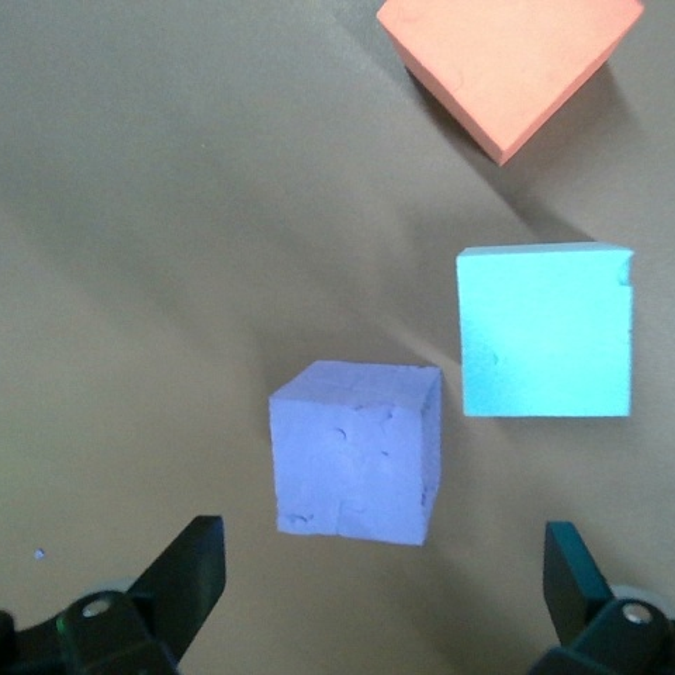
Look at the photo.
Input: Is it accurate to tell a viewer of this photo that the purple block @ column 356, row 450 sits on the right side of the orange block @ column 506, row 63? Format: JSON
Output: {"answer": "no"}
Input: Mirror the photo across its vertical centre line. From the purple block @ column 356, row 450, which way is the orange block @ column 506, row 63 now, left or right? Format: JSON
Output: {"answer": "left"}
